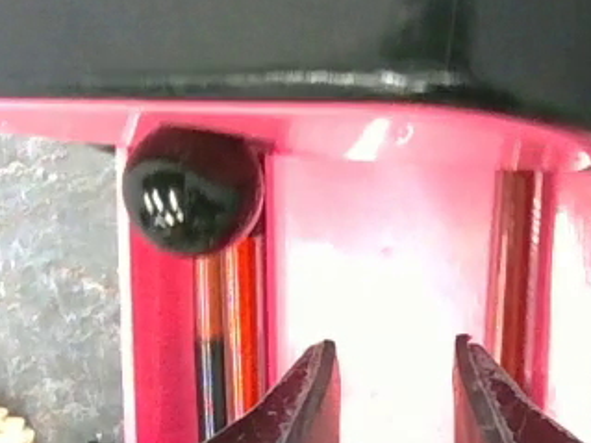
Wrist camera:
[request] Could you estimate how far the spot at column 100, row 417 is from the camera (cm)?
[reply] Depth: 42.6 cm.
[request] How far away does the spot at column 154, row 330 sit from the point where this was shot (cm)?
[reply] Its depth is about 28.4 cm.
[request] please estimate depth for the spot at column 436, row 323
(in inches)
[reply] Roughly 9.3 in from the viewpoint.
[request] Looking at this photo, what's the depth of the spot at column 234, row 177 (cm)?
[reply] That's 17.8 cm.
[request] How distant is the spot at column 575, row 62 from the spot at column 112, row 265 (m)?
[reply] About 0.346 m, straight-line.
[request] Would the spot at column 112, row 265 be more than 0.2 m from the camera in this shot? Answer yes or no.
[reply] yes
